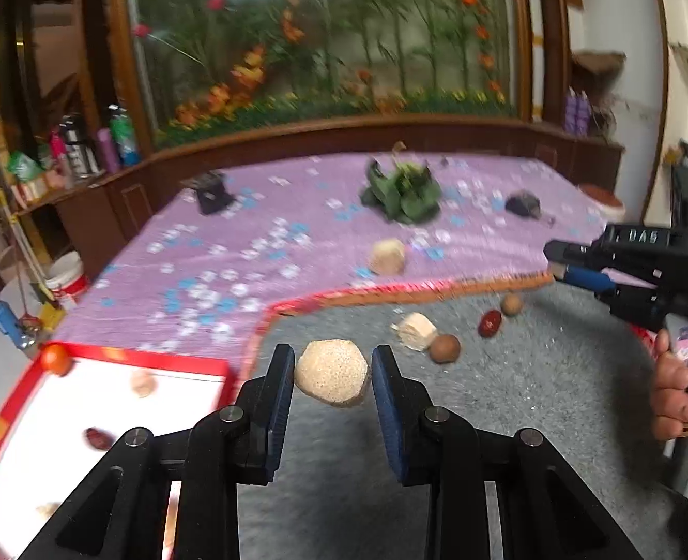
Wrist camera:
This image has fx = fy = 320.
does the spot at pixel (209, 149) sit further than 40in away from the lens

yes

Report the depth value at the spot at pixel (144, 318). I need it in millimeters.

Roughly 318mm from the viewpoint.

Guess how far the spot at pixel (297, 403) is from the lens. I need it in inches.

It's about 8.8in away.

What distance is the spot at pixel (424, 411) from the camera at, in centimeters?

7.8cm or so.

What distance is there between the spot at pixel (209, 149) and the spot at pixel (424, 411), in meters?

About 1.440m, straight-line.

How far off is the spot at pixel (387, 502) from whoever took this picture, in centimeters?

Roughly 16.0cm.

